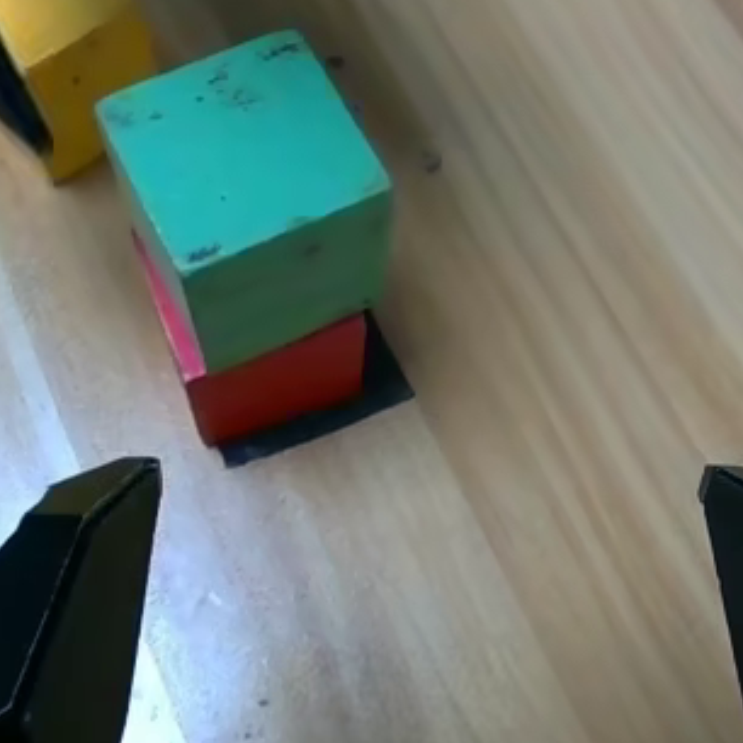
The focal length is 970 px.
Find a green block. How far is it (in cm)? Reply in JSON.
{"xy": [258, 188], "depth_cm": 15.8}
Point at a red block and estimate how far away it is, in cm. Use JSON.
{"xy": [312, 375], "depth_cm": 21.1}
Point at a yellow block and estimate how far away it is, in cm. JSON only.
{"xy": [64, 13], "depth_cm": 22.5}
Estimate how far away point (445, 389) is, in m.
0.24
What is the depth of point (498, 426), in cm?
23.3
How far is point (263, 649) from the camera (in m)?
0.21
